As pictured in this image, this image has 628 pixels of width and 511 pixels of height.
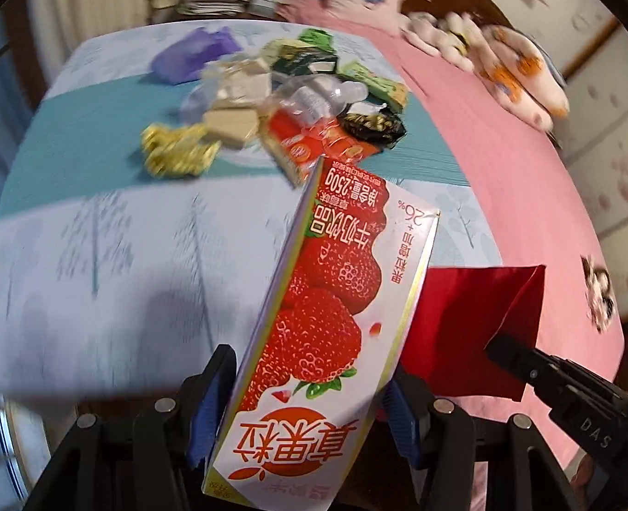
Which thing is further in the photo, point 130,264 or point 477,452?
point 130,264

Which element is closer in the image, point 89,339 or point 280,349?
point 280,349

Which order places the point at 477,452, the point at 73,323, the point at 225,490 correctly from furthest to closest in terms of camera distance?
the point at 73,323 > the point at 225,490 > the point at 477,452

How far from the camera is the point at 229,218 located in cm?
26.7

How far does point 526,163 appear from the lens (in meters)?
0.969

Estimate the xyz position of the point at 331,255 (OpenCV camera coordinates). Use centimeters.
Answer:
(0.7, 0.0, 10.5)

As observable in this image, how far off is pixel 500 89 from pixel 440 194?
1552 mm

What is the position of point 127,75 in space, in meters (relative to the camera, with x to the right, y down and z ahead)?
(-0.288, -0.297, 0.312)

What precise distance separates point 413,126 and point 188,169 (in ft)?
1.198

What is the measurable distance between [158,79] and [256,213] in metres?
0.288

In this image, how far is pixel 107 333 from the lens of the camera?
0.631ft

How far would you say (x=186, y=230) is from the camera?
0.250m

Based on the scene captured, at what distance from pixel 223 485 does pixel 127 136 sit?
0.359 meters

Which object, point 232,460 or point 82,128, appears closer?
point 232,460

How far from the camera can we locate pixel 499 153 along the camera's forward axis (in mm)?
857

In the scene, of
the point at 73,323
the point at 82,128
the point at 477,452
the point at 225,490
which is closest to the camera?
the point at 477,452

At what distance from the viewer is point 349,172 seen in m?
0.111

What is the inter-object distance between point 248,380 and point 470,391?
0.157 m

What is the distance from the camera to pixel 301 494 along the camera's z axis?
8.4cm

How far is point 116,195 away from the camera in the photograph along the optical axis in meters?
0.241

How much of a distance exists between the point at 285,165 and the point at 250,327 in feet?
0.592

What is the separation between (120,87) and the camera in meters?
0.299

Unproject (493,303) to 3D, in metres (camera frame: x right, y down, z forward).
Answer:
(0.121, 0.030, 0.162)
